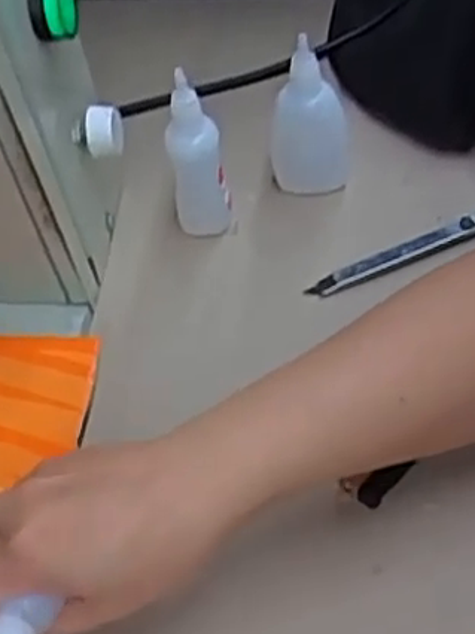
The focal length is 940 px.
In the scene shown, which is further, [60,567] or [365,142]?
[365,142]

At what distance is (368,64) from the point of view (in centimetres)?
62.3

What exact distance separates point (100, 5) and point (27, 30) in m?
0.293

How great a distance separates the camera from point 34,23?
452 millimetres

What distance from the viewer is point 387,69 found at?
2.029 ft

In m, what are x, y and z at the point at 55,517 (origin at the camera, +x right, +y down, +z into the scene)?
(-0.068, 0.075, 0.348)

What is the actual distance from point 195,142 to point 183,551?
26.1 centimetres

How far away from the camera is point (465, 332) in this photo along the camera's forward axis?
381 mm

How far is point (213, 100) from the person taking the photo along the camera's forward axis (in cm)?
65.1

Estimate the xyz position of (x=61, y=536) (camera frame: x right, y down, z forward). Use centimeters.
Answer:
(-6.6, 8.2, 34.6)

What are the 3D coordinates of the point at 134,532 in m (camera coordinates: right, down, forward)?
(-0.039, 0.080, 0.344)

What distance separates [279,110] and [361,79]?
0.095 m

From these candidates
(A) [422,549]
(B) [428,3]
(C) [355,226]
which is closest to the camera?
(A) [422,549]

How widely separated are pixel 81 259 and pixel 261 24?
0.907 feet

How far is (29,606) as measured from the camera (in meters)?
0.355

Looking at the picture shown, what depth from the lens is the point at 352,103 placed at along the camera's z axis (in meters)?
0.608

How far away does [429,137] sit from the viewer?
596 millimetres

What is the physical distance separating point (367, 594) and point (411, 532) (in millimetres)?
39

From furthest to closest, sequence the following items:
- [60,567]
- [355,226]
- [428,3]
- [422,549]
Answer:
[428,3], [355,226], [422,549], [60,567]

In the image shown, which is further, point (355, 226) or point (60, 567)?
point (355, 226)

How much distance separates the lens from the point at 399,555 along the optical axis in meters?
0.417

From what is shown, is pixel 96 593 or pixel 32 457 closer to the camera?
pixel 96 593

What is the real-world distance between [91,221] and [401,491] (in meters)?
0.243
